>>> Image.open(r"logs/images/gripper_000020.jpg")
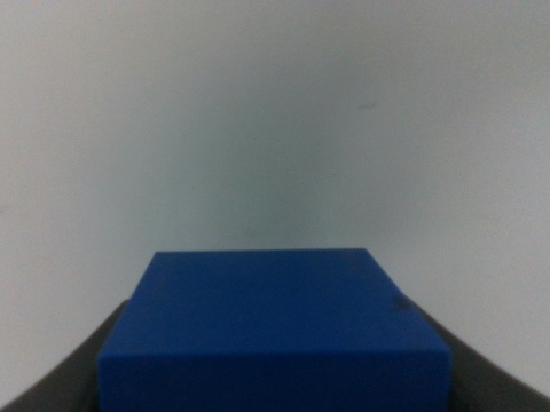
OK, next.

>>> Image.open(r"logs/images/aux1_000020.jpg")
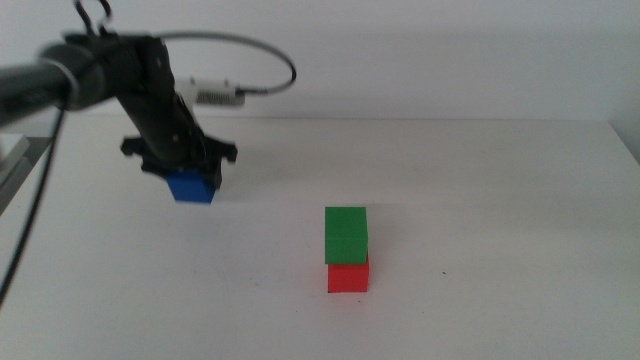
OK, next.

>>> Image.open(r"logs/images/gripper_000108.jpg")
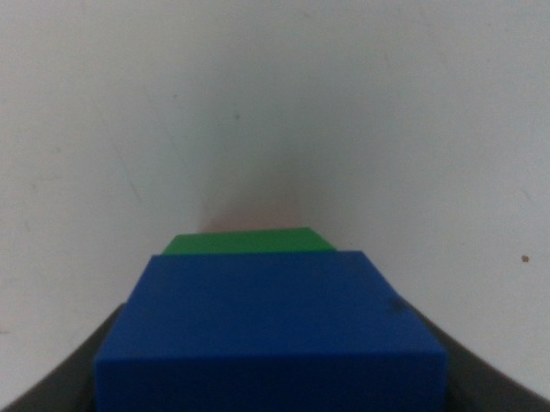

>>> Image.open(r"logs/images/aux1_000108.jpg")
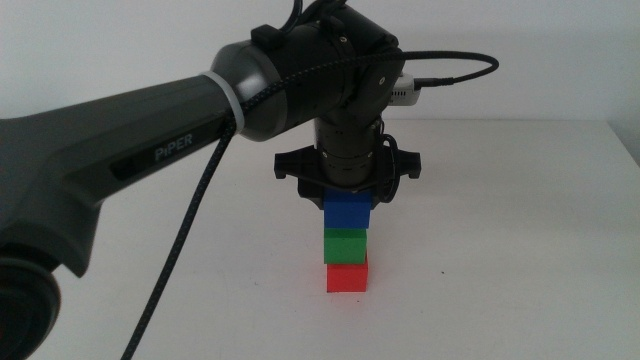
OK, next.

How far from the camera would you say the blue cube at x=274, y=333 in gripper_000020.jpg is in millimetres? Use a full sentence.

Along the camera's viewing axis, the blue cube at x=274, y=333 in gripper_000020.jpg is 90 mm out.

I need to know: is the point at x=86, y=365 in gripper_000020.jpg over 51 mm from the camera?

yep

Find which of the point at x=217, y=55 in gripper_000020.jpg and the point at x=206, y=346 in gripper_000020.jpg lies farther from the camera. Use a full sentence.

For the point at x=217, y=55 in gripper_000020.jpg versus the point at x=206, y=346 in gripper_000020.jpg, the deeper object is the point at x=217, y=55 in gripper_000020.jpg.

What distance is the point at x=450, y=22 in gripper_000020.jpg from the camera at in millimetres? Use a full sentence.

The z-distance from the camera to the point at x=450, y=22 in gripper_000020.jpg is 168 mm.

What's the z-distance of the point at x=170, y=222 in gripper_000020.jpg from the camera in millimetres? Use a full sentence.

From the lens, the point at x=170, y=222 in gripper_000020.jpg is about 170 mm away.

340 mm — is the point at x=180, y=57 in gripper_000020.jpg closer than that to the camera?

yep

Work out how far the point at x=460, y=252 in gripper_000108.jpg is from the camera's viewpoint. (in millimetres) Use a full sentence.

The point at x=460, y=252 in gripper_000108.jpg sits 248 mm from the camera.

